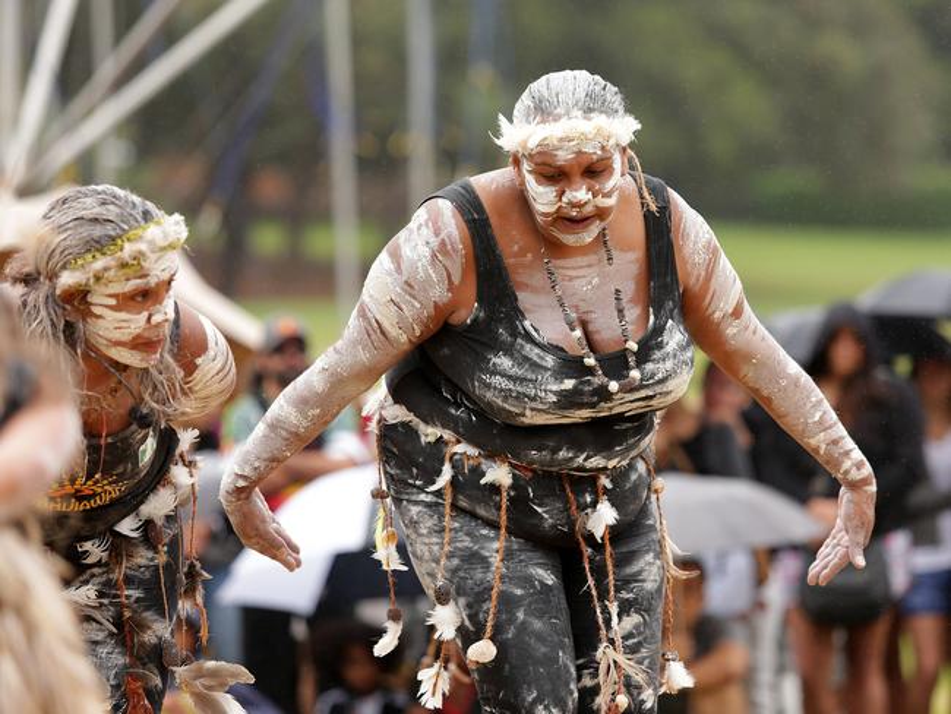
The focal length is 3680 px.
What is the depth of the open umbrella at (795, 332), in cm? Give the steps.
Endpoints: (764, 319), (825, 319)
True size ≈ 29.9 cm
Apparent size = 825 - 764 = 61 px
Depth = focal length * true size / apparent size = 3680 * 29.9 / 61 = 1803.8 cm
